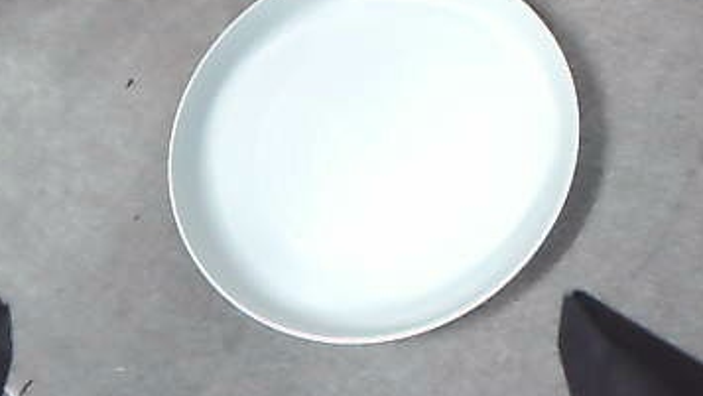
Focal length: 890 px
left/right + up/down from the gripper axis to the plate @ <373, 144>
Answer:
4.0 centimetres to the right; 8.9 centimetres down
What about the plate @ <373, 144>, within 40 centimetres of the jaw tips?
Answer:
Yes
